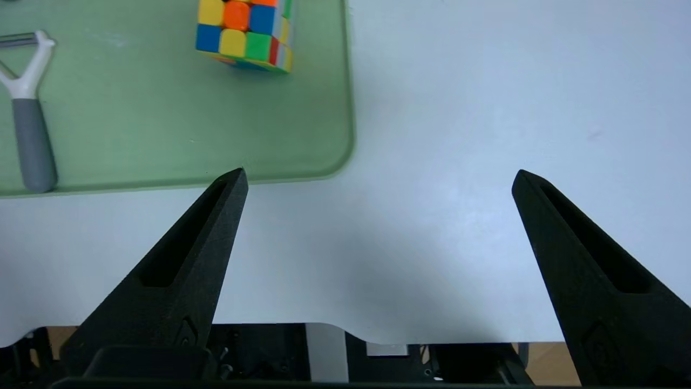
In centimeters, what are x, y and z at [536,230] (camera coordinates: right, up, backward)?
(5.5, -1.0, -10.3)

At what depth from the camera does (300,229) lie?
0.327 meters

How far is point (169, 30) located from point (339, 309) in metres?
0.296

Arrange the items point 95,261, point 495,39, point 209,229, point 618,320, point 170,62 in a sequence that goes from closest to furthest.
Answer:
point 618,320, point 209,229, point 495,39, point 170,62, point 95,261

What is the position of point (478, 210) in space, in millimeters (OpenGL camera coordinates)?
(115, -12, -309)

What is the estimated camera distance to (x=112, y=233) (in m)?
0.346

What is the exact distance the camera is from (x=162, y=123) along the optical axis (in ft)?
1.046

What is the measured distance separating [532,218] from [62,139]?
40.2cm

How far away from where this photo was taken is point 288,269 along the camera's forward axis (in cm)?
33.5

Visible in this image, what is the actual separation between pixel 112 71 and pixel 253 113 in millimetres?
136

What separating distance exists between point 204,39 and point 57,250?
27.9 centimetres

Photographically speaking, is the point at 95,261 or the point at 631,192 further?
the point at 95,261

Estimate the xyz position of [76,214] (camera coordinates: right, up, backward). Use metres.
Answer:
(-0.270, -0.018, -0.346)

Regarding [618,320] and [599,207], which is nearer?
[618,320]

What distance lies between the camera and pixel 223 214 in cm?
9.8

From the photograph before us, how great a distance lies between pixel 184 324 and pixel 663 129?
369 mm

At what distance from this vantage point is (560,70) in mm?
283

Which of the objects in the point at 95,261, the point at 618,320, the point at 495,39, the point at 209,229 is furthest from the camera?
the point at 95,261

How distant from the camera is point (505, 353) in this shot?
1.080 ft

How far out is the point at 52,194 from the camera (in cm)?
34.3

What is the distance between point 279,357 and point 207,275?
0.438 metres

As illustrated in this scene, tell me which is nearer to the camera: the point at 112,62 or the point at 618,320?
the point at 618,320

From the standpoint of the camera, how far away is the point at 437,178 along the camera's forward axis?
1.009ft
